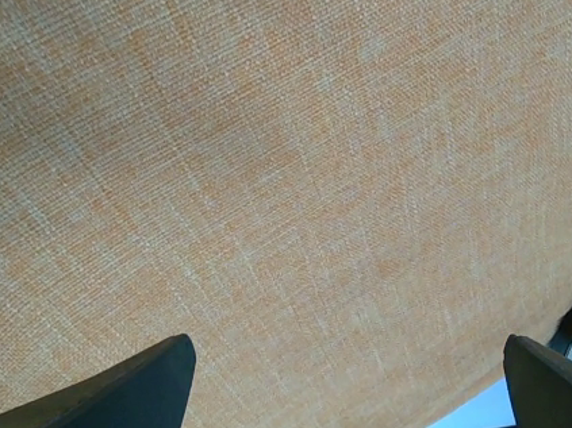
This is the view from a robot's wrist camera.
- jaw tips to the cloth at (346, 169) forward along the gripper's axis: 10.6 cm.
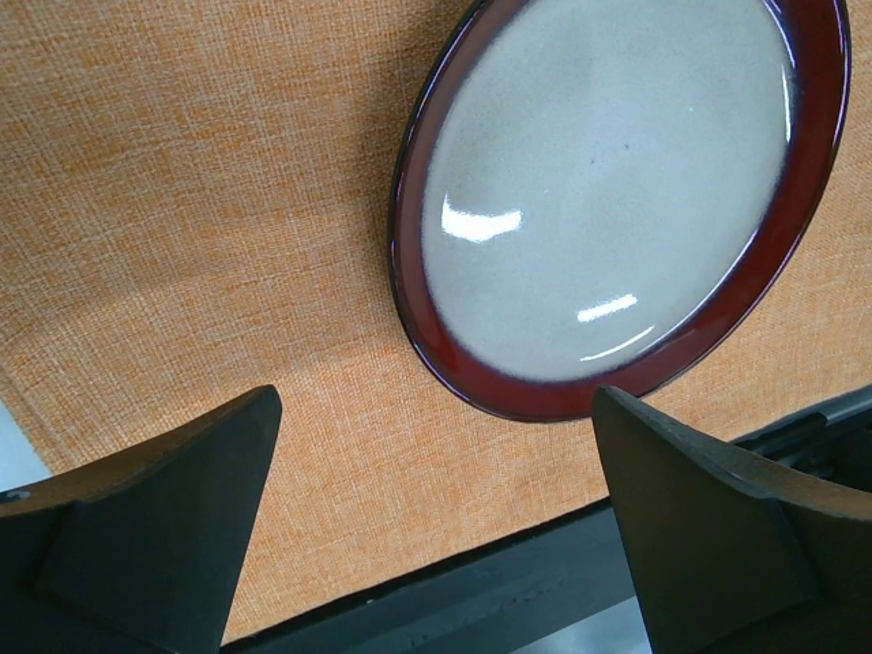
- jaw tips to the plate at (613, 166) forward along the gripper's axis: 10.0 cm.
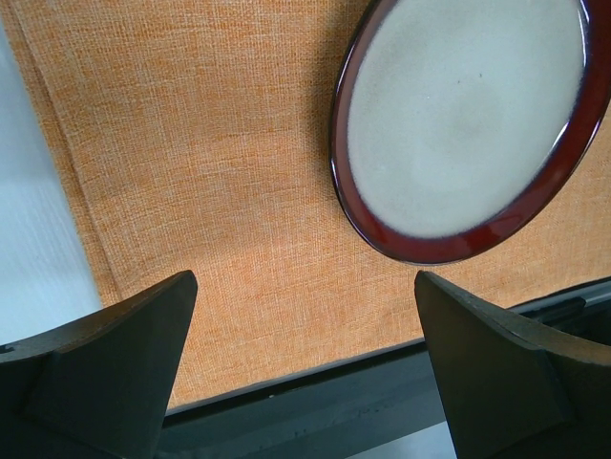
- jaw tips to the red-rimmed plate at (391, 239) forward along the gripper's axis: 7.2 cm.
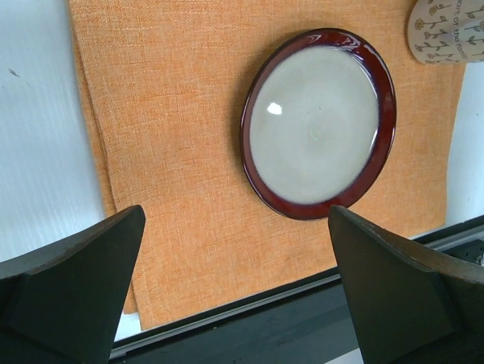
- jaw tips to the red-rimmed plate at (317, 128) forward along the gripper's axis: 17.7 cm.
